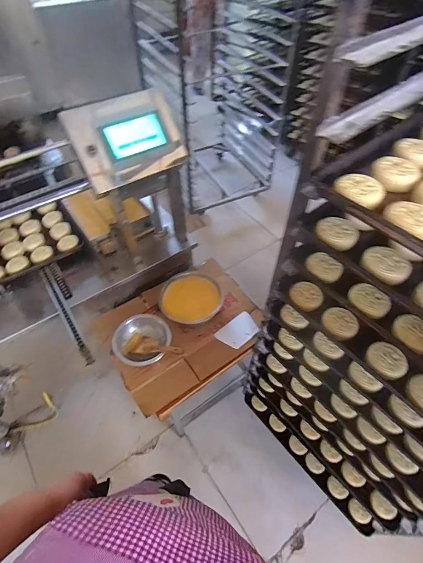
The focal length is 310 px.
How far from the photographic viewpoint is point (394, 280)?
50.6 centimetres

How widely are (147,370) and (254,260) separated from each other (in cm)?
120.3

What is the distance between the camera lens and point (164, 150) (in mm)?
977

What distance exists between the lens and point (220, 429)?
1.381m

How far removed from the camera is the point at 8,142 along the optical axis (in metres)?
1.714

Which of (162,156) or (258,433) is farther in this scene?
(258,433)

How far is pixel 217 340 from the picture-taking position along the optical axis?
109.9 cm

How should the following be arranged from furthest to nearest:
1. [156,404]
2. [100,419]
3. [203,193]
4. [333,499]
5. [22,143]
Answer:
[203,193]
[22,143]
[100,419]
[333,499]
[156,404]

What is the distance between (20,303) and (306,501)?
52.82 inches

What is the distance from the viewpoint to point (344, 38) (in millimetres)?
374

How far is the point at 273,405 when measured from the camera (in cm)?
115.6

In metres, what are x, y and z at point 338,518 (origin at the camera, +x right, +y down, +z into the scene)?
(0.493, 0.924, 1.206)

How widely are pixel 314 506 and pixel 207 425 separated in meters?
0.523

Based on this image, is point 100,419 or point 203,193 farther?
point 203,193

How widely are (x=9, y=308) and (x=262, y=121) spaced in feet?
7.430

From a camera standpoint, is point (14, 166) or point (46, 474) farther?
point (14, 166)

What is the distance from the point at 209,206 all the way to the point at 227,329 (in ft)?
4.566

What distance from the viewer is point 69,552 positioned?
239mm

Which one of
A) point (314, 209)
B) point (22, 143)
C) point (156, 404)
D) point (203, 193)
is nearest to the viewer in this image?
point (314, 209)

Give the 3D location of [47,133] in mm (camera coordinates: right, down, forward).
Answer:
(-990, -896, 1876)

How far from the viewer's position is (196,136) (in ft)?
8.832

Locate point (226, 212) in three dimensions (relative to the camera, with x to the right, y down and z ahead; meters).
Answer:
(0.112, -0.521, 2.349)

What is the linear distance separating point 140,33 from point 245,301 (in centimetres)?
196.3
